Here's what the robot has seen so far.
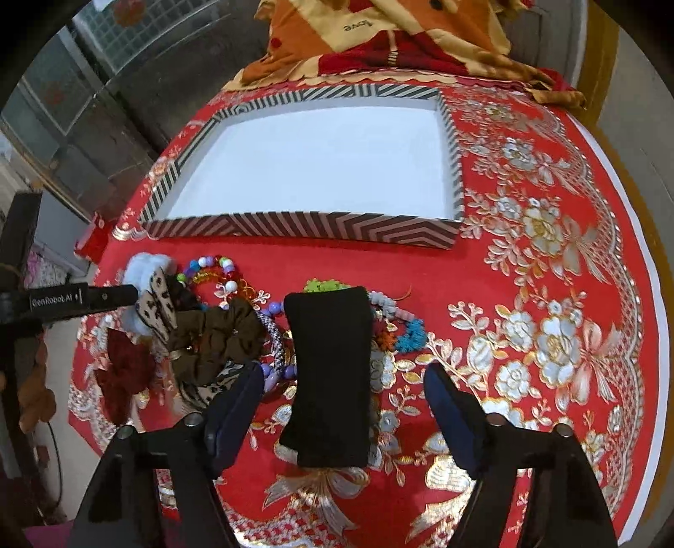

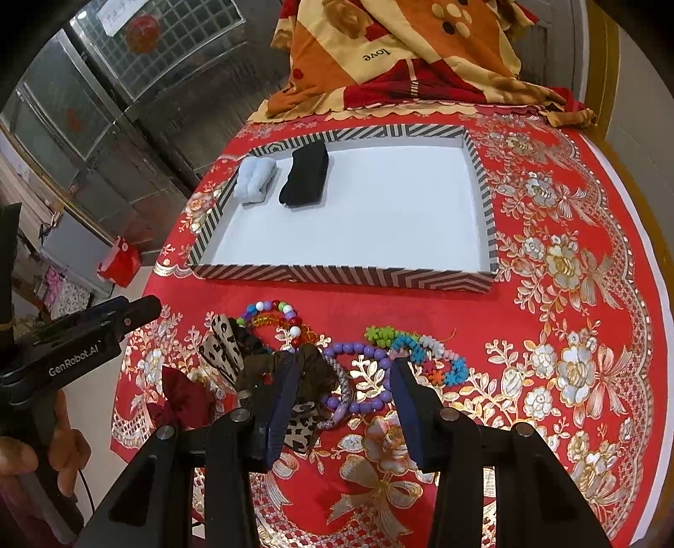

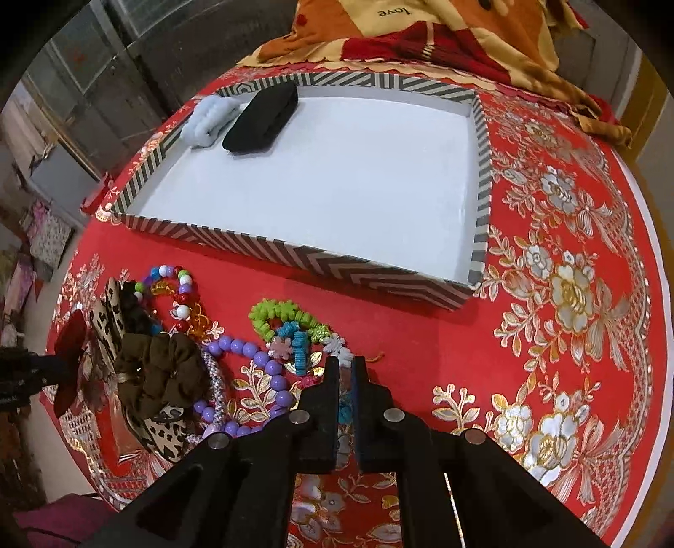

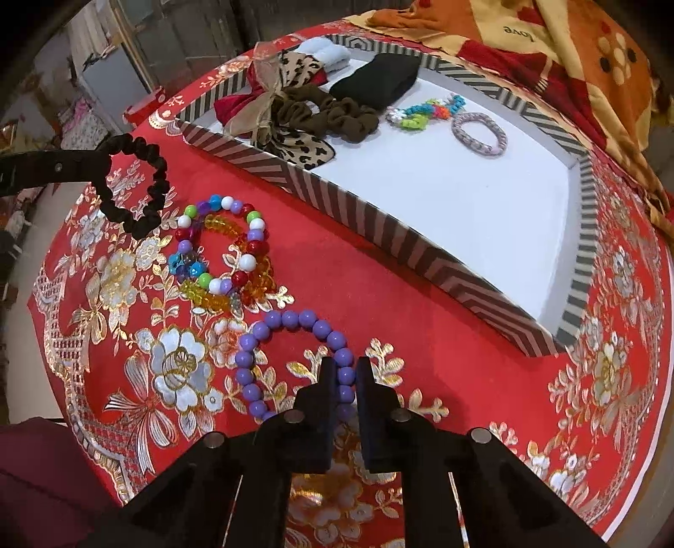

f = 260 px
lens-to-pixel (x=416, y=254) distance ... 12.1cm
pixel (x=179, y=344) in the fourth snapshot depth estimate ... 13.6cm
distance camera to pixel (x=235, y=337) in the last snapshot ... 13.6cm
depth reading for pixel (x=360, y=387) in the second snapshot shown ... 20.2cm
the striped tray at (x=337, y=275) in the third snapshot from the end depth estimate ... 22.3cm
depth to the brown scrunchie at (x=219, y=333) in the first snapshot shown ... 16.0cm
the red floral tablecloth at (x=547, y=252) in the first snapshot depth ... 16.7cm
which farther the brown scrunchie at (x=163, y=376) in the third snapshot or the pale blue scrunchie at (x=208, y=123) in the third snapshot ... The pale blue scrunchie
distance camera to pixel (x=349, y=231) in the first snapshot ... 18.9cm
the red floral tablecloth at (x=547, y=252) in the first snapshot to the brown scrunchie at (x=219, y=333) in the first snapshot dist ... 26.5cm
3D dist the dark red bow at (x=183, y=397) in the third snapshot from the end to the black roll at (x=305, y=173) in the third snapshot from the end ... 29.1cm
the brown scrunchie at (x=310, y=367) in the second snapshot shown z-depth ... 19.1cm
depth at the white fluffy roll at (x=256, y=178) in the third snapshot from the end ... 31.6cm
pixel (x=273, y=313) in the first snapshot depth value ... 18.7cm
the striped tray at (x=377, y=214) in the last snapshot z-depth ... 11.3cm
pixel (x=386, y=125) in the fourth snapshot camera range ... 17.6cm
